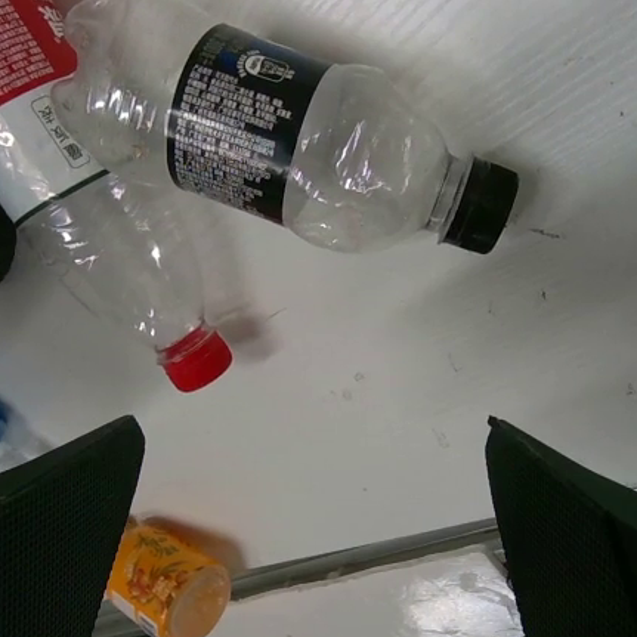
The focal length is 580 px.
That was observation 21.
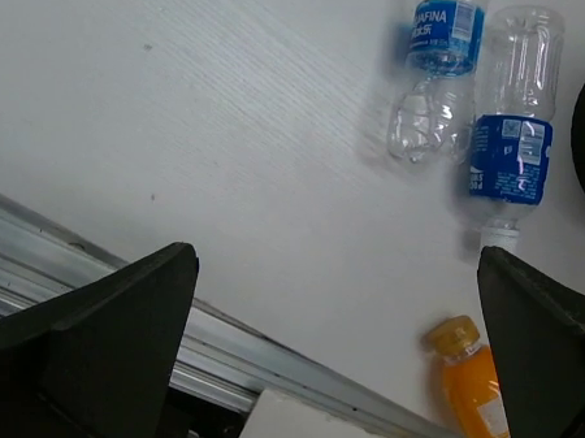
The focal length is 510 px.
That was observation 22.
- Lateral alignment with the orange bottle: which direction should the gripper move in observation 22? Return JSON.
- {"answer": "right"}
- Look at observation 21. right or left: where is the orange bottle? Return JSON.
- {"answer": "left"}
